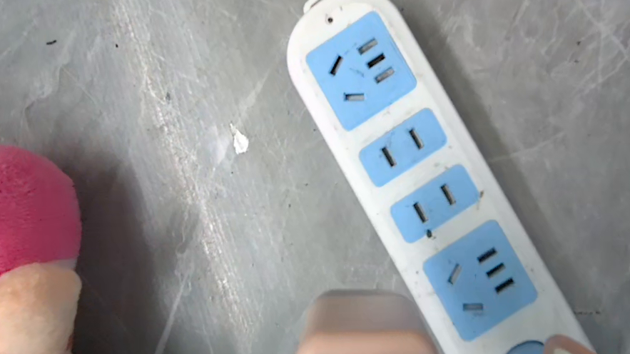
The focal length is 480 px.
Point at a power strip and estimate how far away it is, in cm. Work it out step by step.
Position in the image: (396, 134)
Endpoints: (389, 252), (500, 189)
Size in pixels = sqrt((500 - 389)**2 + (252 - 189)**2) = 128 px
Actual size ~ 5.0 cm
Depth = focal length * actual size / size in pixels = 480 * 5.0 / 128 = 18.8 cm
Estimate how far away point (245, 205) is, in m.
0.224
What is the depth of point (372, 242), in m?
0.220
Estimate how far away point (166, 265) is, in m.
0.226
